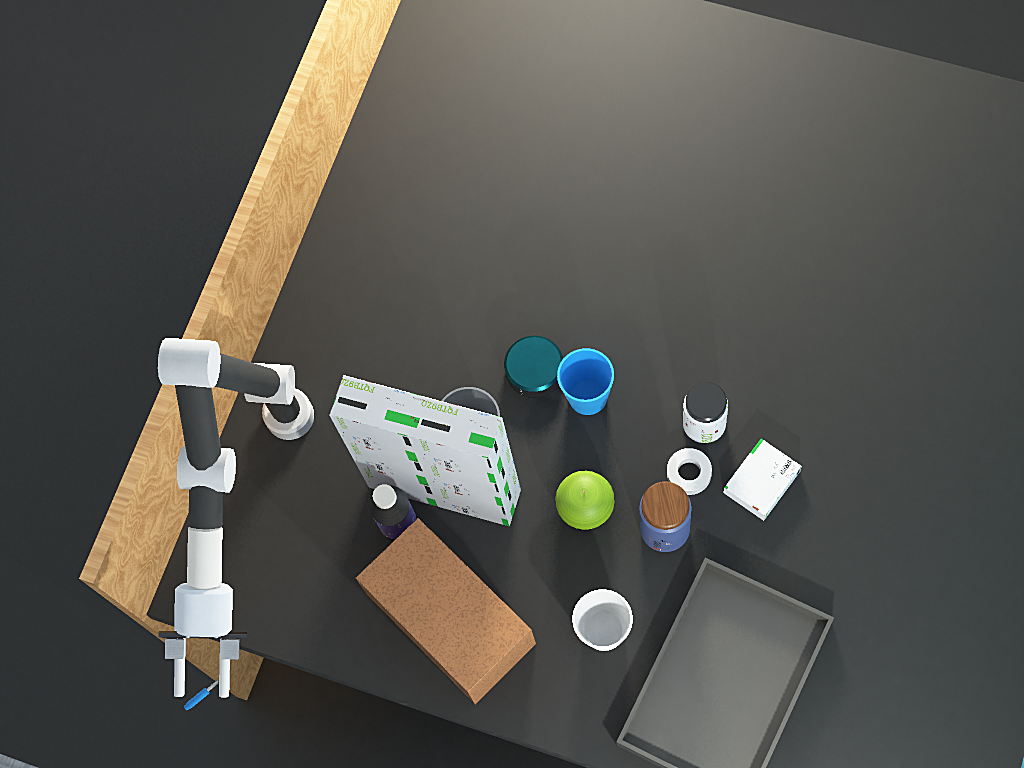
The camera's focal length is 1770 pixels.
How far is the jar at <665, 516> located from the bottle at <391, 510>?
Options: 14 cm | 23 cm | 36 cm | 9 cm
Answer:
36 cm
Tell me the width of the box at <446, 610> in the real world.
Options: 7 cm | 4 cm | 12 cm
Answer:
12 cm
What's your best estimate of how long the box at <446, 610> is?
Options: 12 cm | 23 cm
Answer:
23 cm
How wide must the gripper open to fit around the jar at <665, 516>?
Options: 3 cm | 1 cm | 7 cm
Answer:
7 cm
